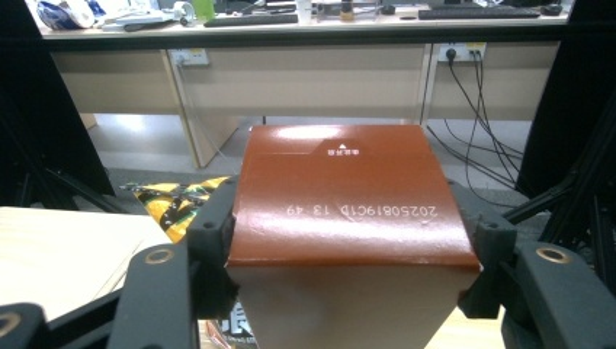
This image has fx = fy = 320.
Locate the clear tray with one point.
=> no clear tray in this image
Locate the brown box with one point.
=> (349, 197)
